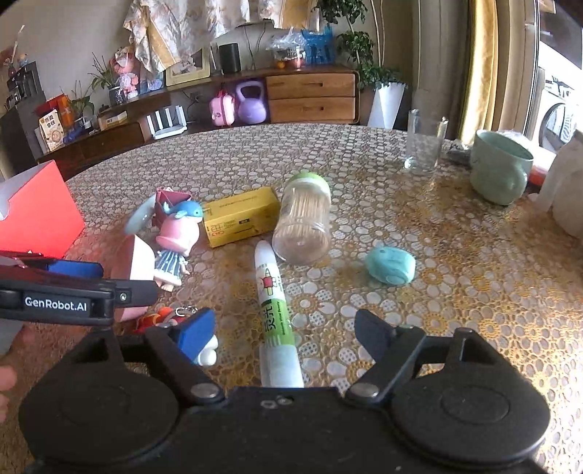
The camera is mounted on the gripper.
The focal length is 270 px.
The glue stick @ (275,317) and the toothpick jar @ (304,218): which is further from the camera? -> The toothpick jar
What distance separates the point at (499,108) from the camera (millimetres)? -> 1005mm
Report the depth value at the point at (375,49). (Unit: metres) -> 1.260m
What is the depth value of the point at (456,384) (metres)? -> 0.052m
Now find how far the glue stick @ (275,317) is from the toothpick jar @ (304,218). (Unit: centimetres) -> 7.7cm
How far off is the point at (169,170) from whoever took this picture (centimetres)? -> 39.5cm
